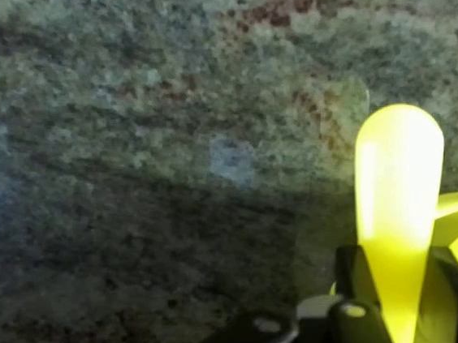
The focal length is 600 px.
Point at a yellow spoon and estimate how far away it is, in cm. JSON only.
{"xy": [399, 143], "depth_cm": 15.6}
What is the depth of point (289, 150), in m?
0.212
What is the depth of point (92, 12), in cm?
19.5
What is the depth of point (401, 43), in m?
0.202
